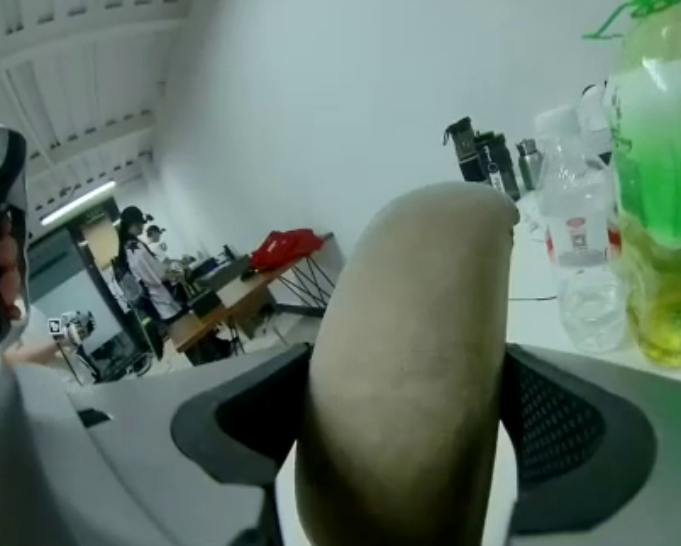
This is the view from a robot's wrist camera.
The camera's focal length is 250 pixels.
Operator: Compare pixel <293, 39> with pixel <603, 275>: which one is closer to the camera? Reply in plain English.
Robot: Pixel <603, 275> is closest.
Operator: Find the difference in distance from the camera, pixel <537, 156> versus pixel <426, 261>. Reply in plain English.
Robot: Pixel <537, 156> is farther by 414 mm.
Operator: From the camera, how far is pixel <268, 146>? Reply in plain English.
Robot: 1473 mm from the camera.
Operator: At what distance from the camera does pixel <344, 122> appear? Reply in plain English.
Robot: It's about 1036 mm away.
Operator: How distant is pixel <344, 122> from pixel <293, 39>? Reply in plain English.
Robot: I get 497 mm.
Operator: Pixel <358, 112> — depth? Reply in plain English.
Robot: Around 962 mm.
